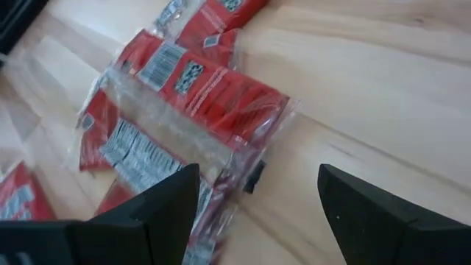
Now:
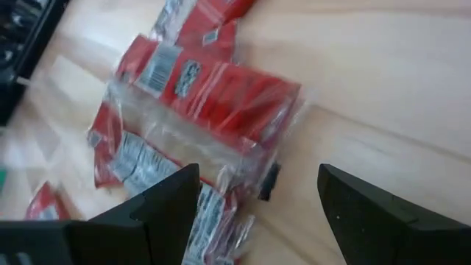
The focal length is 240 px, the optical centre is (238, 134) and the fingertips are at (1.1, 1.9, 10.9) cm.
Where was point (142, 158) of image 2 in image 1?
[136, 145]
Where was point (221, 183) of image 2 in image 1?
[211, 174]
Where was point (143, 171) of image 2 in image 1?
[135, 158]
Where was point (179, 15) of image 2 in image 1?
[182, 16]
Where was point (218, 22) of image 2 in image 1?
[219, 29]
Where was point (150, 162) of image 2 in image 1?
[144, 150]
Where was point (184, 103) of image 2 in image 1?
[183, 99]
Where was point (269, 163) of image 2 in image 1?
[256, 161]
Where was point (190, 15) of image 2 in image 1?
[193, 18]
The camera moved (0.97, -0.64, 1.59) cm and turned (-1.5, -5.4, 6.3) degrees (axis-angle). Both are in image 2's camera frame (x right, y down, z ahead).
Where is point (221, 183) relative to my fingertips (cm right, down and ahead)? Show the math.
Match in image 1: (211, 174)
Lens distortion: small
Without the rotation = (211, 174) rotated by (1.5, 5.4, -6.3) degrees = (238, 169)
Disparity in x = 238 - 221 = 17 px
Pixels from centre = 238 - 238 = 0 px
Depth = (focal length * move right - pixels from centre * move ahead) / disparity = (240 * 0.97 - 0 * 1.59) / 17 = (232.8 - 0) / 17 = 232.8 / 17 = 13.7 cm
Right of the camera = (x - centre x) * depth / focal length = (221 - 238) * 13.7 / 240 = -1.0 cm
Down from the camera = (y - centre y) * depth / focal length = (183 - 134) * 13.7 / 240 = 2.8 cm
From the fingertips = (right, down, depth) - fingertips = (-1.0, 2.8, 13.7) - (1.1, 1.9, 10.9) = (-2.1, 0.9, 2.8) cm
Would closing now pinch that exact spot? no
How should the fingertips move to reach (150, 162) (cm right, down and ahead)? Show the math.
Match in image 1: (144, 150)
Lens distortion: small
Without the rotation = (144, 150) rotated by (1.5, 5.4, -6.3) degrees = (171, 152)
Disparity in x = 171 - 150 = 21 px
Pixels from centre = 171 - 238 = -67 px
Depth = (focal length * move right - pixels from centre * move ahead) / disparity = (240 * 0.97 - (-67) * 1.59) / 21 = (232.8 - (-106.53)) / 21 = 339.33 / 21 = 16.2 cm
Right of the camera = (x - centre x) * depth / focal length = (150 - 238) * 16.2 / 240 = -5.9 cm
Down from the camera = (y - centre y) * depth / focal length = (162 - 134) * 16.2 / 240 = 1.9 cm
From the fingertips = (right, down, depth) - fingertips = (-5.9, 1.9, 16.2) - (1.1, 1.9, 10.9) = (-7.0, 0.0, 5.3) cm
Would closing now pinch that exact spot? no
